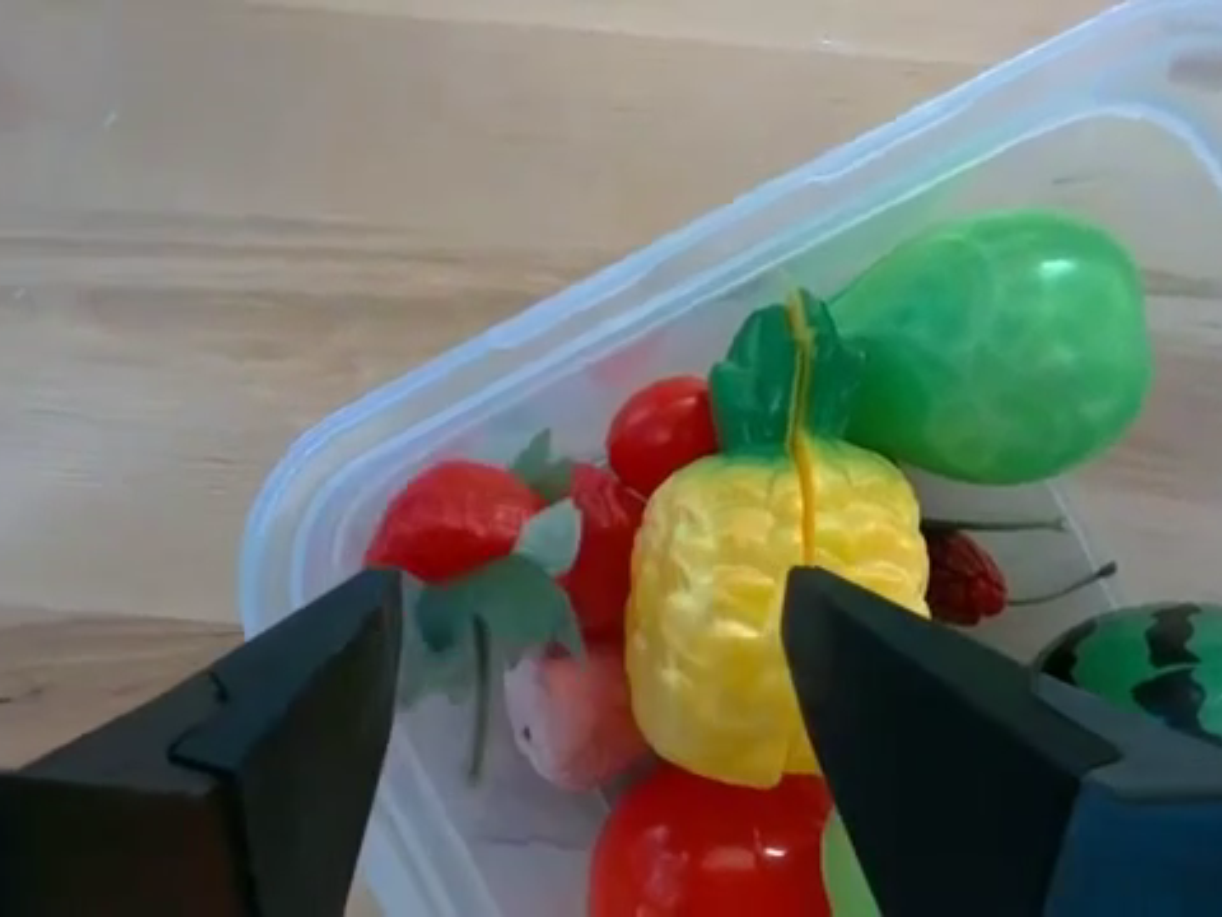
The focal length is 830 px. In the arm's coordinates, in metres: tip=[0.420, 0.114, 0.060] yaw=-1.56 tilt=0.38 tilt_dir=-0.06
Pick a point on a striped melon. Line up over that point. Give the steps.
Striped melon: at (1192, 673)
Where the gripper would land: (590, 582)
Error right in the image ≈ 0.096 m
Error up in the image ≈ -0.013 m
Image right, in the arm's axes = (cos(yaw), sin(yaw)) = (cos(-1.56), sin(-1.56)) = (0.011, -1.000)
Image up, in the arm's axes = (-sin(yaw), cos(yaw)) = (1.000, 0.011)
Move = error right * image right + error up * image up = 0.096 * (0.011, -1.000) + (-0.013) * (1.000, 0.011) = (-0.012, -0.096) m
Goal = tip + move = (0.420, 0.114) + (-0.012, -0.096) = (0.408, 0.018) m
Distance to move = sqrt((-0.012)^2 + (-0.096)^2) = 0.097 m
Lined up before moving (within 0.02 m)? 0.097 >= 0.02, so no
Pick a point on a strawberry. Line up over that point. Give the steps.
Strawberry: at (456, 518)
Where the gripper would land: (590, 582)
Error right in the image ≈ -0.023 m
Error up in the image ≈ 0.011 m
Image right, in the arm's axes = (cos(yaw), sin(yaw)) = (cos(-1.56), sin(-1.56)) = (0.011, -1.000)
Image up, in the arm's axes = (-sin(yaw), cos(yaw)) = (1.000, 0.011)
Move = error right * image right + error up * image up = -0.023 * (0.011, -1.000) + 0.011 * (1.000, 0.011) = (0.011, 0.023) m
Goal = tip + move = (0.420, 0.114) + (0.011, 0.023) = (0.431, 0.137) m
Distance to move = sqrt(0.011^2 + 0.023^2) = 0.025 m
Lined up before moving (within 0.02 m)? 0.025 >= 0.02, so no
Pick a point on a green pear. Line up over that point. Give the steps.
Green pear: at (1001, 345)
Where the gripper would land: (590, 582)
Error right in the image ≈ 0.064 m
Error up in the image ≈ 0.039 m
Image right, in the arm's axes = (cos(yaw), sin(yaw)) = (cos(-1.56), sin(-1.56)) = (0.011, -1.000)
Image up, in the arm's axes = (-sin(yaw), cos(yaw)) = (1.000, 0.011)
Move = error right * image right + error up * image up = 0.064 * (0.011, -1.000) + 0.039 * (1.000, 0.011) = (0.040, -0.064) m
Goal = tip + move = (0.420, 0.114) + (0.040, -0.064) = (0.460, 0.050) m
Distance to move = sqrt(0.040^2 + (-0.064)^2) = 0.075 m
Lined up before moving (within 0.02 m)? 0.075 >= 0.02, so no
